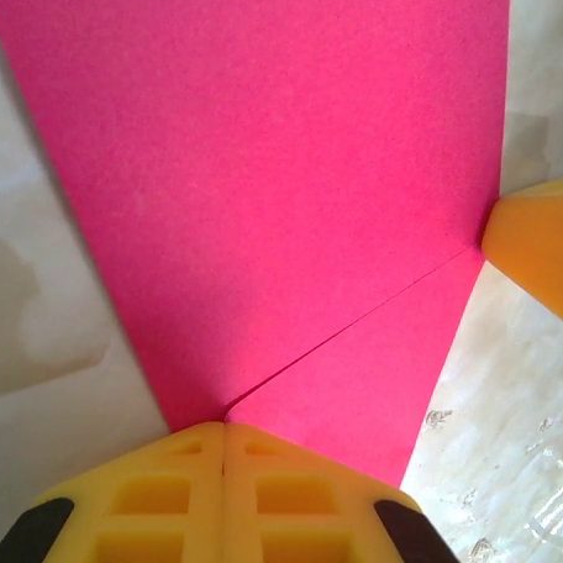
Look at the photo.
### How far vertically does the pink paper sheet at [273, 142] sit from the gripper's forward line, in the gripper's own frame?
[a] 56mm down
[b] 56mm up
b

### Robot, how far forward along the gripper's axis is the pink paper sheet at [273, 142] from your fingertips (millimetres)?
11mm.

